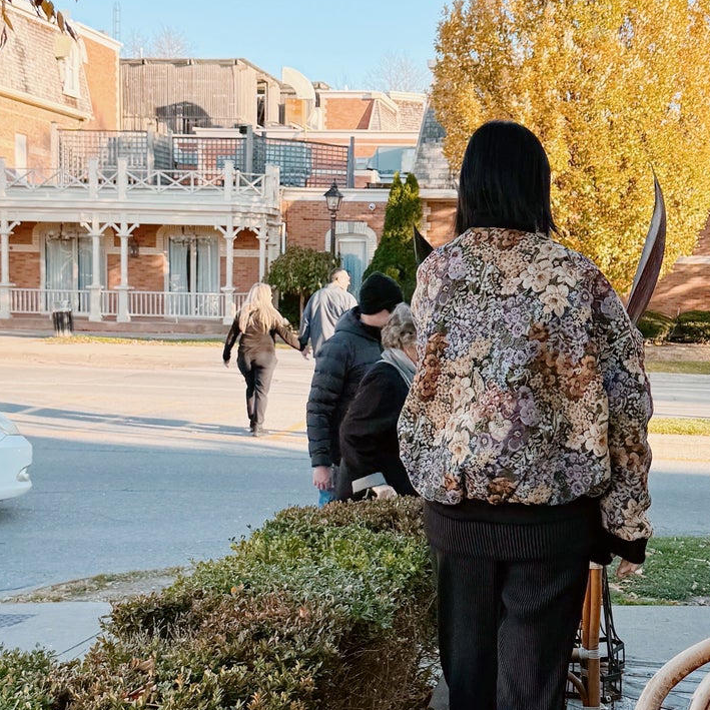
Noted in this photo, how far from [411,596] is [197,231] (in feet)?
111

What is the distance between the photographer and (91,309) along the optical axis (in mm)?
35338

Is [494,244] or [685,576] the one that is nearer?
[494,244]

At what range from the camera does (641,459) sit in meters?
3.00

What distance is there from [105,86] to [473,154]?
49.7 m

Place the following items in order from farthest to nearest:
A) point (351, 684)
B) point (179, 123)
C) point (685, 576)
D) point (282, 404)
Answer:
point (179, 123) > point (282, 404) > point (685, 576) > point (351, 684)

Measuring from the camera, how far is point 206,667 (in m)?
2.93

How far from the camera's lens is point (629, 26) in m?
24.0

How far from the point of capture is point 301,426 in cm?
1515

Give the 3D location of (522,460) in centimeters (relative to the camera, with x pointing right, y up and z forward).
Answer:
(40, -25, 288)

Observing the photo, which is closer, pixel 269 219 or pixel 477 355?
pixel 477 355

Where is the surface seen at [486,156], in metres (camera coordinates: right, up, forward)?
(0.34, 0.51, 3.09)

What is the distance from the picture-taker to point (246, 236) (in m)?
37.6

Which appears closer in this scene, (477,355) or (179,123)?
(477,355)

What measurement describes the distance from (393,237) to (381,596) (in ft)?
92.4

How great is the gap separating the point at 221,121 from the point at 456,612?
48296 millimetres

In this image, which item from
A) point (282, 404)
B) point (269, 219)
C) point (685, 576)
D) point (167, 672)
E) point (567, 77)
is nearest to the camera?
point (167, 672)

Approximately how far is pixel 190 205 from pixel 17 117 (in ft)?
37.2

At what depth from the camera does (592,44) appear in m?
23.7

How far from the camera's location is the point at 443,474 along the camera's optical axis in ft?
9.66

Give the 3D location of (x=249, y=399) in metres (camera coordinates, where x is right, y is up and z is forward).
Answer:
(-1.22, -0.52, 14.12)

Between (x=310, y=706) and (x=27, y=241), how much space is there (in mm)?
36695

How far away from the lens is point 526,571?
2947 mm
